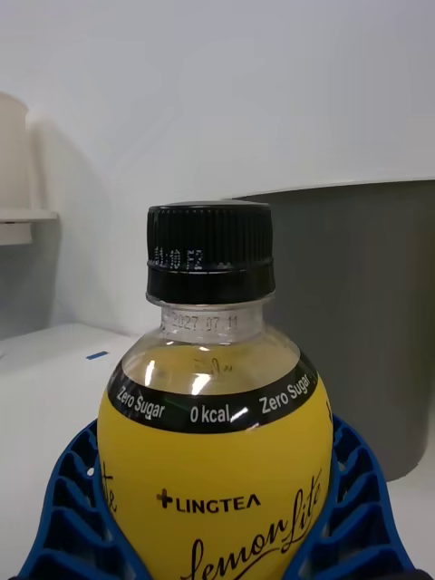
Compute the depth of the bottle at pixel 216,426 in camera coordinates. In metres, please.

Roughly 0.085 m.

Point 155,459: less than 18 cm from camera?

yep

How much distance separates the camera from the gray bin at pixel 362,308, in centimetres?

23.9 cm.

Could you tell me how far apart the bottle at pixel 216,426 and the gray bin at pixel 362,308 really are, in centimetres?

Estimated: 18.4 cm.

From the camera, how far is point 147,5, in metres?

Maybe 0.518 m.

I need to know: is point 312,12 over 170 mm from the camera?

yep

